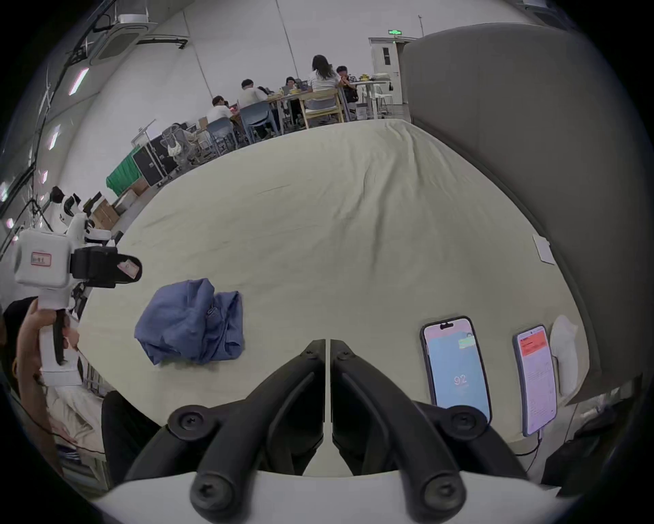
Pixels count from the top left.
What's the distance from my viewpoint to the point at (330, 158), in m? 0.644 metres
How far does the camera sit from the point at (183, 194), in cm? 83.2 centimetres
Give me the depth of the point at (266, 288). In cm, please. 33.5 centimetres
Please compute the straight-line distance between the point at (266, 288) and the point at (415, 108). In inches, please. 46.1 inches
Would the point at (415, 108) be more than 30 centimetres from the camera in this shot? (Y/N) Y
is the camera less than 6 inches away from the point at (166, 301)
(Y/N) N
